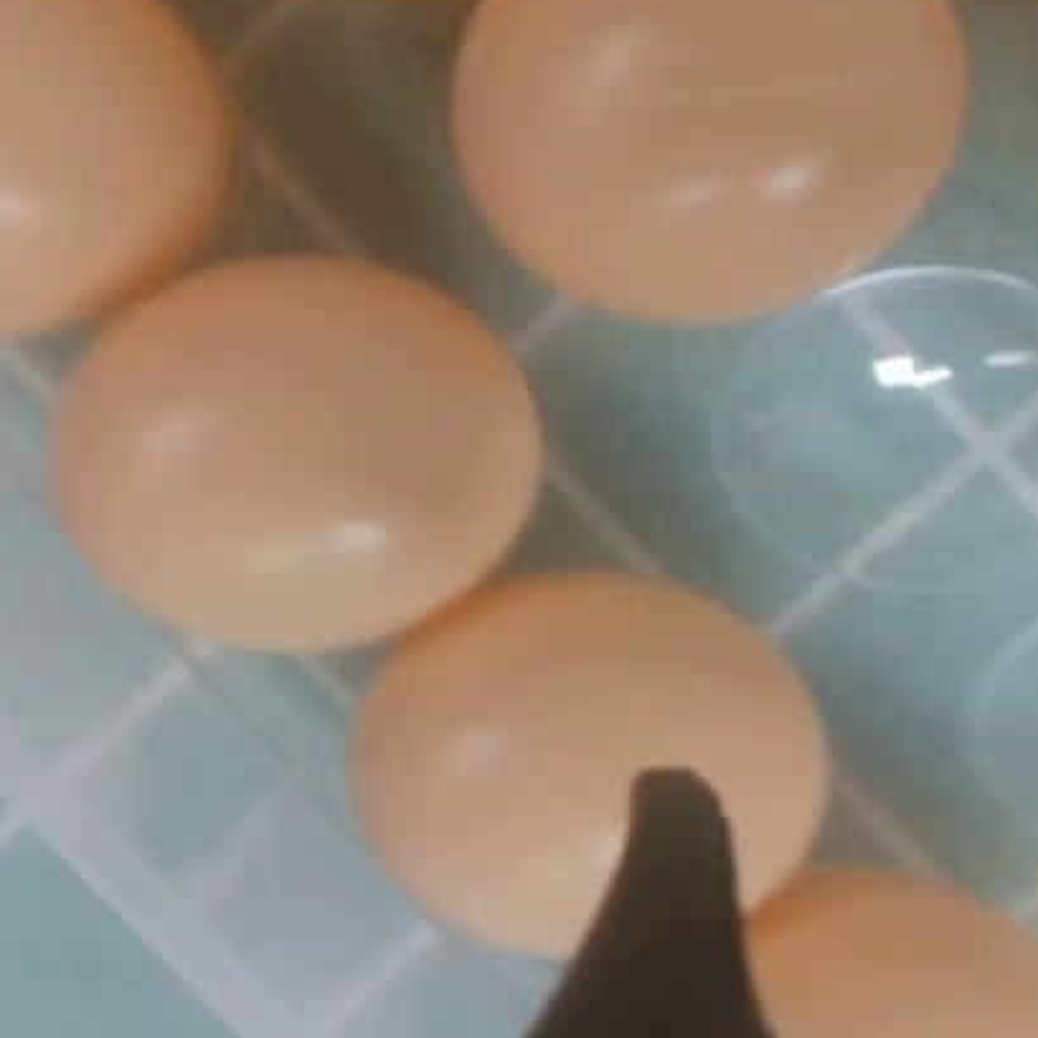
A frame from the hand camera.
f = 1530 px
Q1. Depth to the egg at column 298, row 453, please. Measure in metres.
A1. 0.154 metres.

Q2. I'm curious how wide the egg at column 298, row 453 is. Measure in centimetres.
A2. 5.0 centimetres.

